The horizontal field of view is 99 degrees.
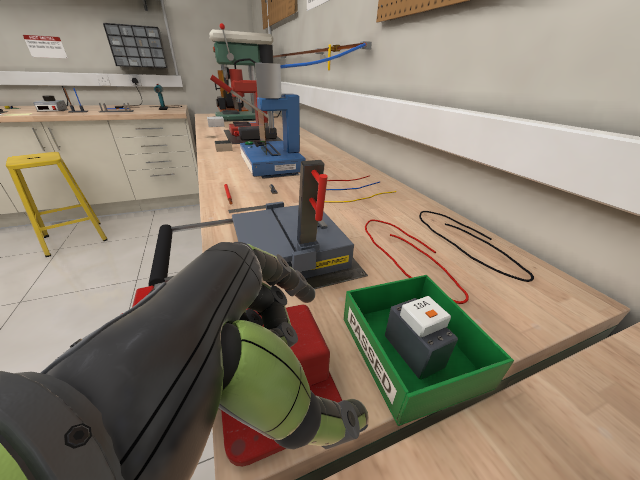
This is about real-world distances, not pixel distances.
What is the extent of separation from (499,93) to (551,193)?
0.830 feet

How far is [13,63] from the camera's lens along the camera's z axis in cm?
224.7

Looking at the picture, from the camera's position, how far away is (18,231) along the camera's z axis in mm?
2272

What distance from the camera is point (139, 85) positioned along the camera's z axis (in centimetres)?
256.5

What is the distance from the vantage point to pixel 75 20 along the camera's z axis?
2.25 m

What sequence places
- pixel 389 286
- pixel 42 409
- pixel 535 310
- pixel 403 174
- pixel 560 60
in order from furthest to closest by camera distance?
pixel 403 174
pixel 560 60
pixel 535 310
pixel 389 286
pixel 42 409

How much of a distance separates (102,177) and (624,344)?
3.10 m

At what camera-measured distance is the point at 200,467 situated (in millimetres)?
967

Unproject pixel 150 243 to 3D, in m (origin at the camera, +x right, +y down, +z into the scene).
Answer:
(-1.360, 0.028, 2.177)

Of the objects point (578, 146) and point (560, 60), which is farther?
point (560, 60)

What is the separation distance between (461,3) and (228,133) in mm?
1303

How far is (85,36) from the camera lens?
2321 millimetres

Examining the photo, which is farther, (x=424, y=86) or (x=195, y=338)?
(x=424, y=86)

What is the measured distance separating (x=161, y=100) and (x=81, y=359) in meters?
3.00

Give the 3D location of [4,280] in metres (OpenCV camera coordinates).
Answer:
(-2.046, 0.263, 1.760)

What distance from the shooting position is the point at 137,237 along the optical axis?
88.53 inches

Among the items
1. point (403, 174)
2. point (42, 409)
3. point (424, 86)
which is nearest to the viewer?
point (42, 409)

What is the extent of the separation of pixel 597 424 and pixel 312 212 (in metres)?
0.43

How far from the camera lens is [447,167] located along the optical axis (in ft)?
2.57

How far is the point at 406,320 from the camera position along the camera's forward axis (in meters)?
0.34

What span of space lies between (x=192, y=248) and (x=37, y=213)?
4.006 feet

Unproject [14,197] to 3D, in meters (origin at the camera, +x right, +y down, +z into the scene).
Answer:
(-2.454, -0.341, 2.180)

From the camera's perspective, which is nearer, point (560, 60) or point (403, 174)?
point (560, 60)
